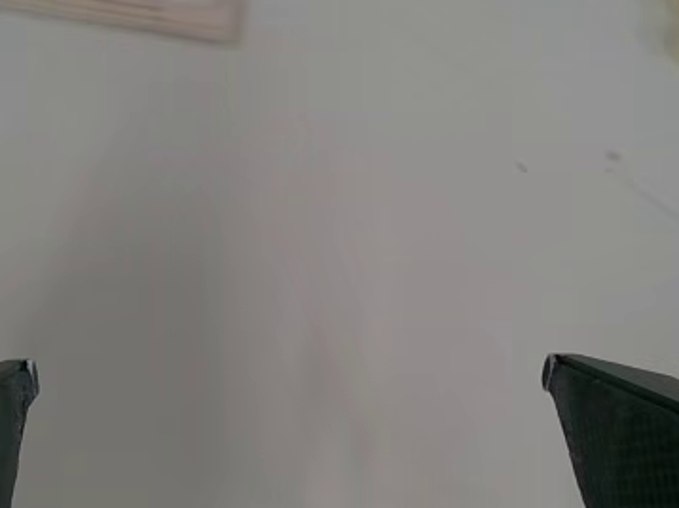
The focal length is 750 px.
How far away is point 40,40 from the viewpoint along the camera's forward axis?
33.0 cm

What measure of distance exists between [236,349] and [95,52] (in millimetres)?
177

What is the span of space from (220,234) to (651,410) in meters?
0.201

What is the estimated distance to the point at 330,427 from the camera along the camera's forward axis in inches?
8.30

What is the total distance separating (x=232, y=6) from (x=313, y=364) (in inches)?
9.07

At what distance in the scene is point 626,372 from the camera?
9.5cm

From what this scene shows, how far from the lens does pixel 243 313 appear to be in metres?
0.238

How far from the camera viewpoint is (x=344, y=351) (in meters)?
0.234

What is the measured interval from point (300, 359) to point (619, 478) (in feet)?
0.487

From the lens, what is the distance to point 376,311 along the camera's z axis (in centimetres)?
25.1

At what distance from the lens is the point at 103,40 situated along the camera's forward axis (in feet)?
1.112

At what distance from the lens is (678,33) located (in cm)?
48.0

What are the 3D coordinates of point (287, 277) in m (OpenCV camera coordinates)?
(-0.018, 0.008, 0.255)

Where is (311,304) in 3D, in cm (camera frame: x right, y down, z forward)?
(-0.9, 1.7, 24.7)

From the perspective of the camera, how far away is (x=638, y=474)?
0.270 feet

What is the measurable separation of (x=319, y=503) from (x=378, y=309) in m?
0.078

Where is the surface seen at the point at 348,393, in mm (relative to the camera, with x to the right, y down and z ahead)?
(2, 42, 221)
